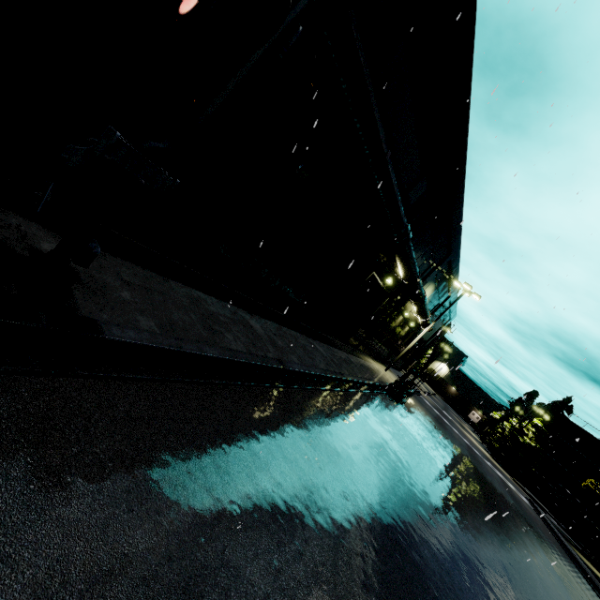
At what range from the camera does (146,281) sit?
5.65m

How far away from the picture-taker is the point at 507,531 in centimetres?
1305

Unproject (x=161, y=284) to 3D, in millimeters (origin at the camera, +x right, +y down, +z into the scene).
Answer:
(-2789, -312, 6051)

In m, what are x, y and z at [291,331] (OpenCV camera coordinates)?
(-0.34, 1.19, 11.39)

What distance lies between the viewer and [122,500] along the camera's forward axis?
8.50ft

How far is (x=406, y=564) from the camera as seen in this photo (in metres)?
5.07

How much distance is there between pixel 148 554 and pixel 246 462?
5.88ft

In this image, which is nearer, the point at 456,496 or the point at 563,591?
the point at 456,496

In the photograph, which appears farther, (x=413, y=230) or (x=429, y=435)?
(x=429, y=435)

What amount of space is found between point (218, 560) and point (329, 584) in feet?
5.29

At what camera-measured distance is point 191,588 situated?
96.5 inches

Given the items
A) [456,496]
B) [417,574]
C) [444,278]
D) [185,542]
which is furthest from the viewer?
[444,278]

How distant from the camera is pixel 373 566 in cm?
439

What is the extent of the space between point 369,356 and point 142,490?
25.5m

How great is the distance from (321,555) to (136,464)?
2619 millimetres

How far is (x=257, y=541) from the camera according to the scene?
3266 mm

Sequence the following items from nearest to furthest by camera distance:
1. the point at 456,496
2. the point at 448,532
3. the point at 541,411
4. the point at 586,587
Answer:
the point at 448,532 → the point at 456,496 → the point at 586,587 → the point at 541,411

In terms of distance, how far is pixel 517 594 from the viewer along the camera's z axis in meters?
7.84

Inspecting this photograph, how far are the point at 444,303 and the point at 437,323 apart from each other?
23.6 feet

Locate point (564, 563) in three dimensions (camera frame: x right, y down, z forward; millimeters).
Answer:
(15408, 15353, 17453)

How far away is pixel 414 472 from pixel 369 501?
4.81m

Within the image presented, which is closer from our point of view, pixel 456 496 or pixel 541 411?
pixel 456 496

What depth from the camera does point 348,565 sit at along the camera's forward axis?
401cm
